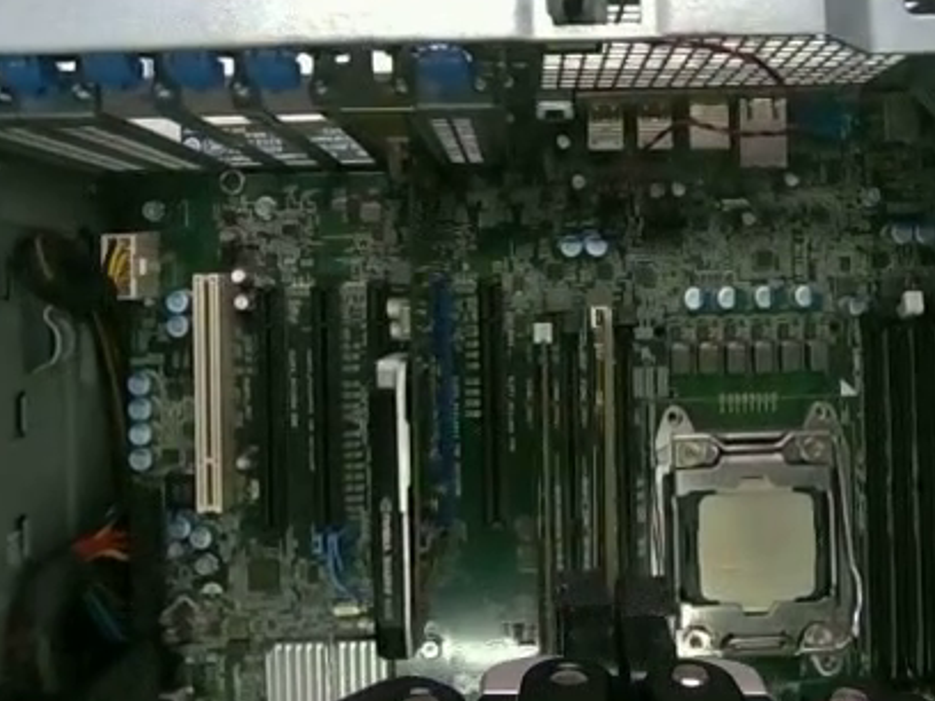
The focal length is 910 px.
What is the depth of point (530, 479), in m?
0.338
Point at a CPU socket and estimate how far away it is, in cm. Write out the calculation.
Position in the image: (752, 505)
Endpoints: (752, 431), (759, 653)
Apparent span = √((759 - 752)² + (653 - 431)²) = 222 px
Actual span ≈ 8.2 cm
Depth = focal length × actual span / apparent span = 910 × 8.2 / 222 = 33.6 cm
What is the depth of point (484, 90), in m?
0.234
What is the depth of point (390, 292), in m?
0.338
